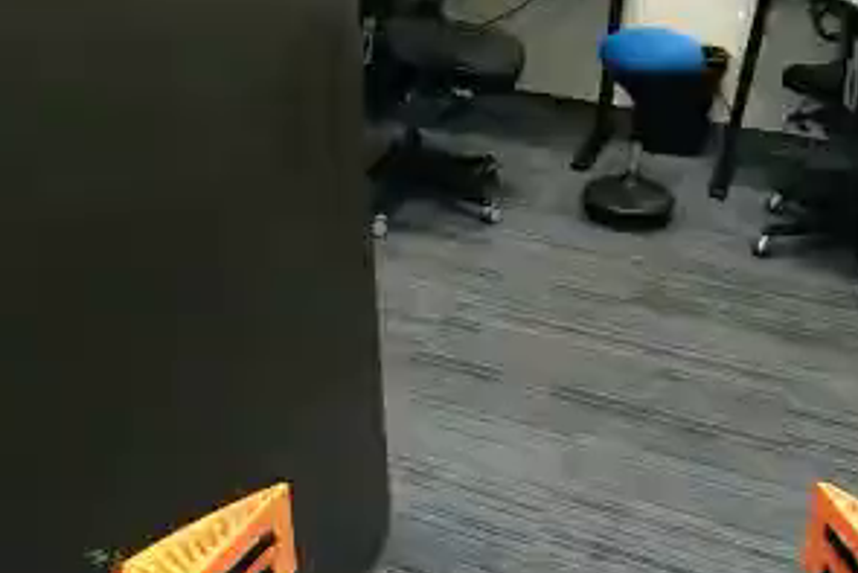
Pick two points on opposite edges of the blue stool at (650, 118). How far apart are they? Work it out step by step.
Actual size: about 61.1 cm
Endpoints: (637, 227), (661, 28)
Apparent size = sqrt((661 - 637)^2 + (227 - 28)^2) = 200 px
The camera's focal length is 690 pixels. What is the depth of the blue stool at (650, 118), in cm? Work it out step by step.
Depth = focal length * actual size / apparent size = 690 * 61.1 / 200 = 210.8 cm
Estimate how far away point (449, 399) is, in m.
1.61
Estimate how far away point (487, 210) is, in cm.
232.4
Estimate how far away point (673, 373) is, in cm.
174.7
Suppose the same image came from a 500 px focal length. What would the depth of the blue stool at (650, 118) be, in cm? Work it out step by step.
Depth = focal length * actual size / apparent size = 500 * 61.1 / 200 = 152.8 cm
